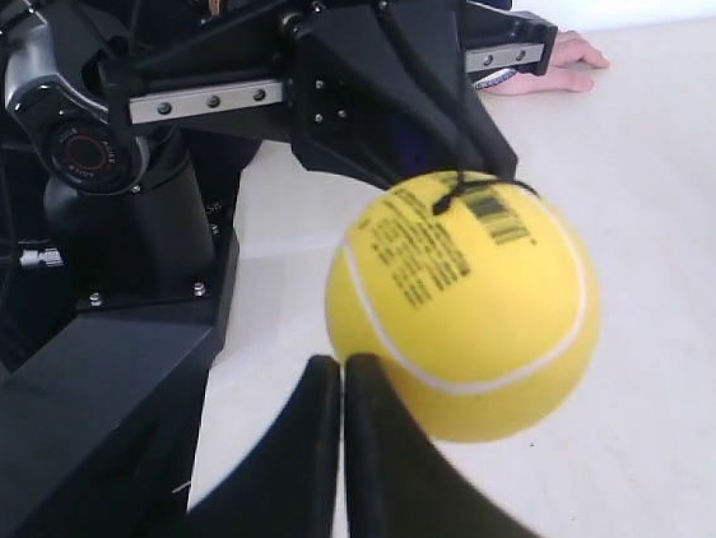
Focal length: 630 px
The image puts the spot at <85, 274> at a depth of 433 mm.
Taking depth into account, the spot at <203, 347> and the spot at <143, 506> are 100 mm apart.
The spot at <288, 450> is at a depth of 83 mm.
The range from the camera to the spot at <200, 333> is 421 mm.
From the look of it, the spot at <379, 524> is 67 mm from the camera.
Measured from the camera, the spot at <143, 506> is 397 mm away.
